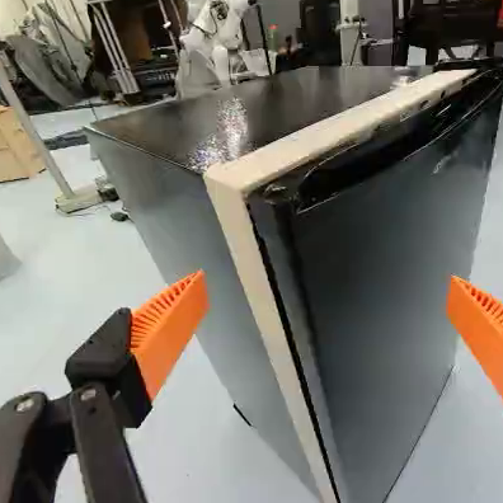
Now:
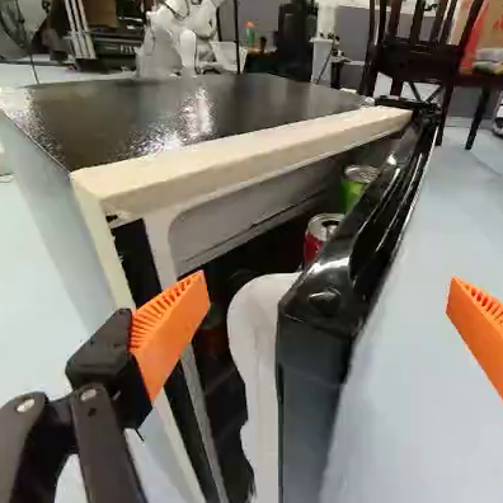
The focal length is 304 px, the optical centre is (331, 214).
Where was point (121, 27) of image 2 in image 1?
[156, 57]
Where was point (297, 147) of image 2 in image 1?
[383, 122]
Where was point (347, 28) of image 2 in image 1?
[370, 8]
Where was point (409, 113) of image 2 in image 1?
[473, 72]
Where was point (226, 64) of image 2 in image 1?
[257, 70]
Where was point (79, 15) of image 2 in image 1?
[118, 54]
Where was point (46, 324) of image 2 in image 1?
hidden
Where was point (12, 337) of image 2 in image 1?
hidden
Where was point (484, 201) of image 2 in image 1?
out of view
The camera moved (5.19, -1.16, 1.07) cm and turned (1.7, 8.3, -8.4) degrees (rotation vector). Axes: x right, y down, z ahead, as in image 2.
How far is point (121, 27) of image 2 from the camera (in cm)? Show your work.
In image 1: (156, 57)
Lens distortion: small
Corrected for the turn = (156, 57) rotated by (-1.7, -8.3, 8.4) degrees = (123, 25)
Disparity in x = 123 - 121 = 2 px, too small to triangulate
Depth by eye ~ 433.4 cm
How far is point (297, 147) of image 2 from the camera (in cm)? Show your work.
In image 1: (383, 122)
Lens distortion: small
Corrected for the turn = (383, 122) rotated by (-1.7, -8.3, 8.4) degrees = (350, 138)
Disparity in x = 350 - 297 = 53 px
Pixels from centre = 350 - 331 = 19 px
Depth = (focal length * move right - pixels from centre * move ahead) / disparity = (304 * 5.19 - 19 * 1.07) / 53 = (1577.76 - 20.33) / 53 = 1557.43 / 53 = 29.4 cm
